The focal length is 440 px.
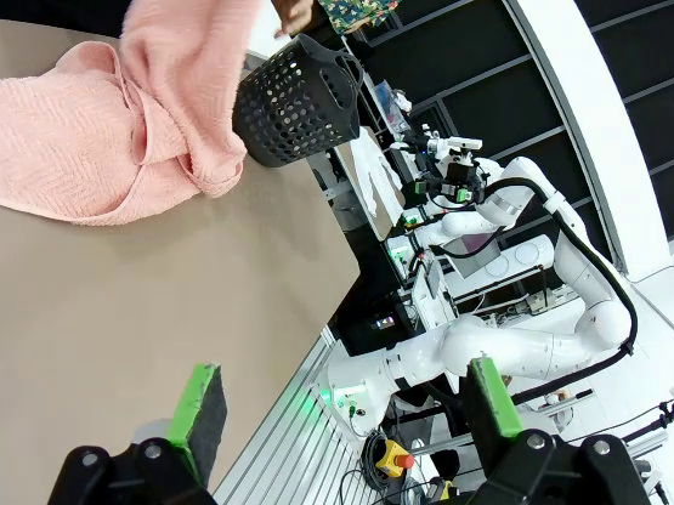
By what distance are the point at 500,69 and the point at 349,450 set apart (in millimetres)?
3816

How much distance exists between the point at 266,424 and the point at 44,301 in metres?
0.543

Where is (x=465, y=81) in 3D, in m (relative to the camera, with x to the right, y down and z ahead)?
(1.221, -1.627, 3.863)

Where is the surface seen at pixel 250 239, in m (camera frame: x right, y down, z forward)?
(-0.142, -0.021, 0.717)

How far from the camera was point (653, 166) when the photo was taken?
134.45 inches

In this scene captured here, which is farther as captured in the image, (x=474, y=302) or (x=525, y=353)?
(x=474, y=302)

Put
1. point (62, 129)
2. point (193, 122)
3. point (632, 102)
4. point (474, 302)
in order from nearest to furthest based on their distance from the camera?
point (62, 129) → point (193, 122) → point (632, 102) → point (474, 302)

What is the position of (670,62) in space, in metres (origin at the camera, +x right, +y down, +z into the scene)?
(3.176, -1.817, 3.050)

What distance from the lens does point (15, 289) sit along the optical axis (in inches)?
12.14

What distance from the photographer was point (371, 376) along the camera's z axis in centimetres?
99.9

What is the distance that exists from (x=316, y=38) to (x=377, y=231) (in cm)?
164.9

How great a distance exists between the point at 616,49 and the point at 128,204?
4311 mm

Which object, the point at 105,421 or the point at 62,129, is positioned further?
the point at 62,129

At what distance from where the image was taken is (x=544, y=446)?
3.93 inches

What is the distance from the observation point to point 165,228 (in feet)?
1.750

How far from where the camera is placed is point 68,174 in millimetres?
410

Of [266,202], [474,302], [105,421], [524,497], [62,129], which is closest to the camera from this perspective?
[524,497]

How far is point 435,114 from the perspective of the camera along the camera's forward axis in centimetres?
404.8

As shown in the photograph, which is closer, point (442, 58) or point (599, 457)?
point (599, 457)

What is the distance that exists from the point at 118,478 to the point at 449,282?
332.2 cm

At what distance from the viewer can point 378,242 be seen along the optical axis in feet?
6.804

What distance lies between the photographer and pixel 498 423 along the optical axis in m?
0.116

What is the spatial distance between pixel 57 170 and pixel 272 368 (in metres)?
0.399
